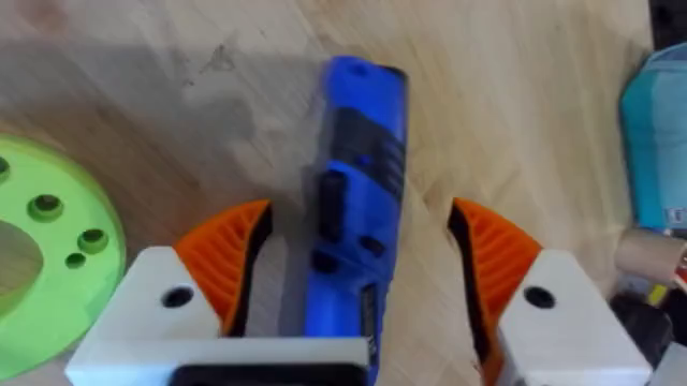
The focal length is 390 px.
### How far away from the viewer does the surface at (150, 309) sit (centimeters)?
Roughly 10.9 cm.

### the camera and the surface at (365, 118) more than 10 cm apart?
Yes.

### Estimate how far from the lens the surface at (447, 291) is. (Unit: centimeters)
Roughly 31.2 cm.

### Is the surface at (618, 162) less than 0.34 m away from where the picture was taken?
No.

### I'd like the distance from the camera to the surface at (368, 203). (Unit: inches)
Roughly 7.8 in.

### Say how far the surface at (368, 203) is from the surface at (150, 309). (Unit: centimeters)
Roughly 11.4 cm.

